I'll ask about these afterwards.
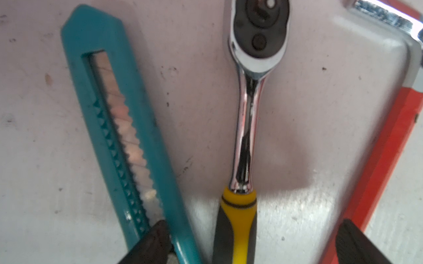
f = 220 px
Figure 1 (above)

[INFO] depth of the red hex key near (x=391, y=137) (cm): 9.1
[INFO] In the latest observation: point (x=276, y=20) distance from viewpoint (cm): 7.8
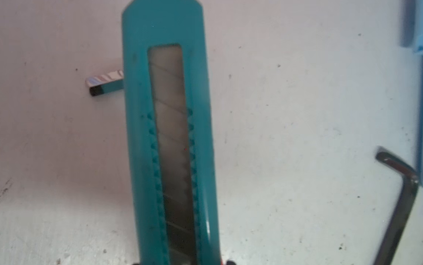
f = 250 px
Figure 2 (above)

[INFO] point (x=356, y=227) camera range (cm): 20.7
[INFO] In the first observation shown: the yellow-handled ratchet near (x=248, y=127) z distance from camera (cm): 9.5
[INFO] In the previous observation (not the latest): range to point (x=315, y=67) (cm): 9.4
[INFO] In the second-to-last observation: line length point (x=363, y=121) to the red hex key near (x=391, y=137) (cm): 1.4
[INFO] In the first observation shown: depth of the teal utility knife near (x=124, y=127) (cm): 11.0
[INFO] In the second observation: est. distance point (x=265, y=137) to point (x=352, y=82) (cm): 7.9
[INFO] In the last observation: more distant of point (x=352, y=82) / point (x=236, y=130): point (x=352, y=82)
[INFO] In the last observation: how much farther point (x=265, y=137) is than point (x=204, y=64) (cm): 10.2
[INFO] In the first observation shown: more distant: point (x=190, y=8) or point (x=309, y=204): point (x=309, y=204)
